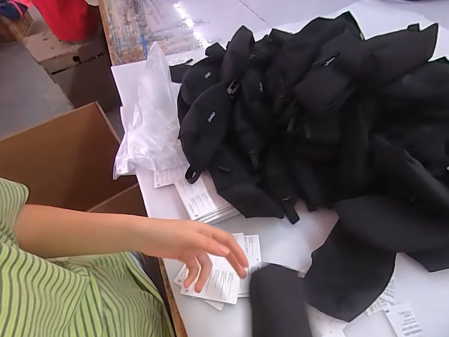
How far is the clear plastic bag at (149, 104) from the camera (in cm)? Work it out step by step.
Opposite edges: (154, 42), (168, 169)
True size ≈ 30.7 cm
Size in pixels = √((168 - 154)² + (169 - 42)²) = 128 px
Focal length ≈ 250 px
Depth = focal length × true size / size in pixels = 250 × 30.7 / 128 = 60.0 cm
